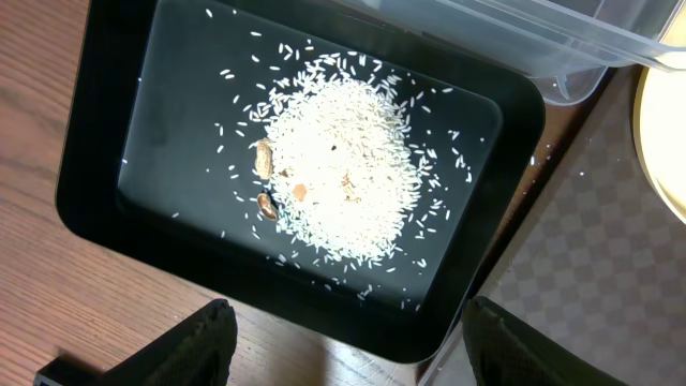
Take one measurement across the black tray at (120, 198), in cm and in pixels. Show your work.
Actual span ≈ 27.7 cm
Edges: (80, 68), (493, 233)
Span in pixels = √((493 − 80)² + (233 − 68)²) = 445 px
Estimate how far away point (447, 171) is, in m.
0.236
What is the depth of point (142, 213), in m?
0.269
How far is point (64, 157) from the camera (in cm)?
22.7
